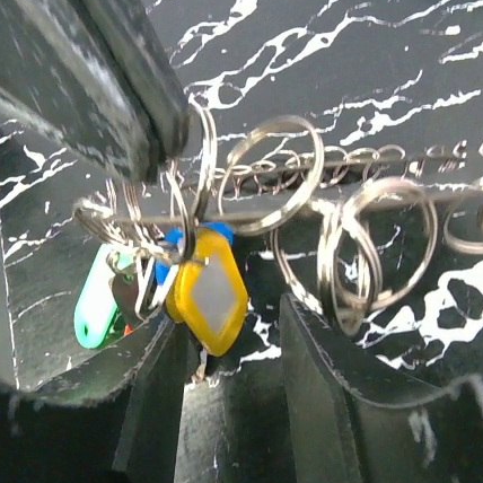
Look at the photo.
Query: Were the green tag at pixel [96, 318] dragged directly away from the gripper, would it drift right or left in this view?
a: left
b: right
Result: a
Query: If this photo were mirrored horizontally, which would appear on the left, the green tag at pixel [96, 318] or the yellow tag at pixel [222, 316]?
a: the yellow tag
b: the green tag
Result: a
